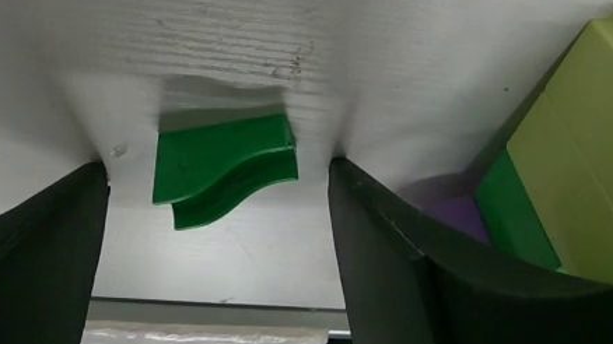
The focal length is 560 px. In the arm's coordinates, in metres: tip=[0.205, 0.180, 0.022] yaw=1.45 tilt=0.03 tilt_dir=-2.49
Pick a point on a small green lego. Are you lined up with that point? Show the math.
Small green lego: at (224, 162)
Going straight down, the gripper lands at: (217, 171)
Offset right in the picture: about 0.003 m
Offset up in the picture: about 0.017 m
Picture right, in the arm's axes = (cos(yaw), sin(yaw)) = (cos(1.45), sin(1.45)) = (0.121, 0.993)
Picture up, in the arm's axes = (-sin(yaw), cos(yaw)) = (-0.993, 0.121)
Move = offset right * picture right + offset up * picture up = 0.003 * (0.121, 0.993) + 0.017 * (-0.993, 0.121) = (-0.017, 0.005) m
Goal = tip + move = (0.205, 0.180) + (-0.017, 0.005) = (0.188, 0.185) m
Distance to move = sqrt((-0.017)^2 + 0.005^2) = 0.018 m
Lined up (within 0.02 m)? 0.018 < 0.02, so yes
